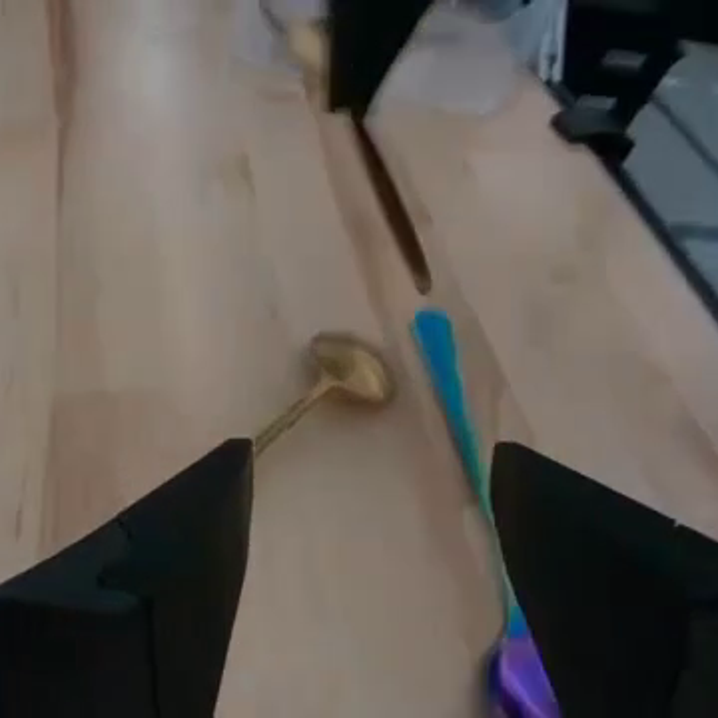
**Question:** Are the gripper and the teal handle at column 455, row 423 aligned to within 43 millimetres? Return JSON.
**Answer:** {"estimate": false}

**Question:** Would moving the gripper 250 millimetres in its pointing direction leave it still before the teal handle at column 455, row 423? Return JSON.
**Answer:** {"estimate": false}

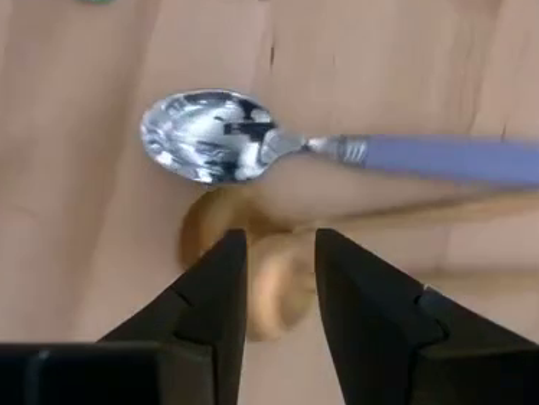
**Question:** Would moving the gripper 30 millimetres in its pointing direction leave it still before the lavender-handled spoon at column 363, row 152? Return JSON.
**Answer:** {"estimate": true}

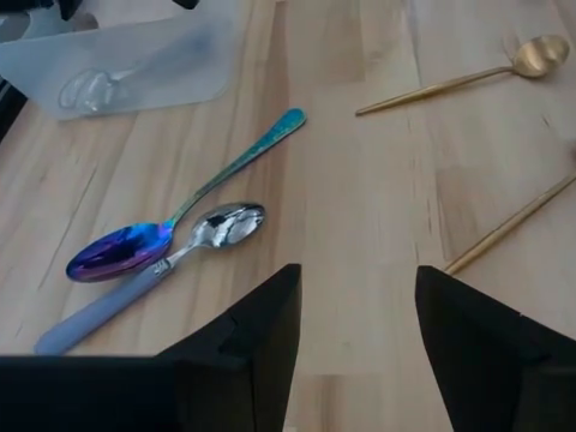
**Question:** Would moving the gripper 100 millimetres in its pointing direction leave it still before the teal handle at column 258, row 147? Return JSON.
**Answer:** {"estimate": true}

